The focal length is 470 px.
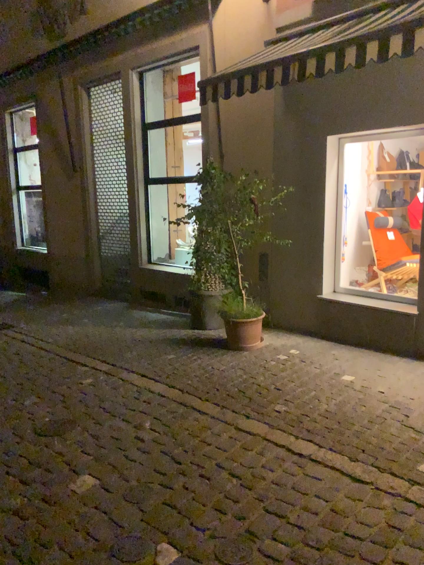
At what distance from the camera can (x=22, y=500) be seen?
2.57 meters

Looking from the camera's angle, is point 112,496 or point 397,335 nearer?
point 112,496

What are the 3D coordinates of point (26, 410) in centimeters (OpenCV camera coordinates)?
(-146, 107, 373)

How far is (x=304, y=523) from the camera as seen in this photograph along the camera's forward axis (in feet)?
7.77

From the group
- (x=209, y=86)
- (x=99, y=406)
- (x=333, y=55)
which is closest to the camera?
(x=333, y=55)

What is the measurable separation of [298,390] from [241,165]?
7.94 feet

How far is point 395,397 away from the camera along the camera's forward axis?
3654 millimetres

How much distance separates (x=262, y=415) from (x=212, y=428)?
1.37 ft

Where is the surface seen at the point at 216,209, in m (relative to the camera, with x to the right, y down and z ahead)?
(0.05, -0.66, 4.62)

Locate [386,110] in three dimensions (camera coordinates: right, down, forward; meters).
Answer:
(1.69, -1.60, 4.52)

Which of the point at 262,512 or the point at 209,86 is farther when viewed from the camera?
the point at 209,86

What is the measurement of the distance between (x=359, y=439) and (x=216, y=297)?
7.42 ft

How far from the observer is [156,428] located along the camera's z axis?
134 inches

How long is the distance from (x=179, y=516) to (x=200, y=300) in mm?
2737

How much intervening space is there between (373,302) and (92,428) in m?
3.05

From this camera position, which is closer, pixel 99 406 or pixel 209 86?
pixel 99 406

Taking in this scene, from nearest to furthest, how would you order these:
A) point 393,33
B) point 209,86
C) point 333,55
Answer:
point 393,33, point 333,55, point 209,86

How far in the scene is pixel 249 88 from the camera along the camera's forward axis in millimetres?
4070

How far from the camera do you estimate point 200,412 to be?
143 inches

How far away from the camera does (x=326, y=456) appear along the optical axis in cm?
295

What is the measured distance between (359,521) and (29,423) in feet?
7.85

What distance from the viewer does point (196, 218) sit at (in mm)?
4621

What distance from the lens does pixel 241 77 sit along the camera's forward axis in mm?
4133
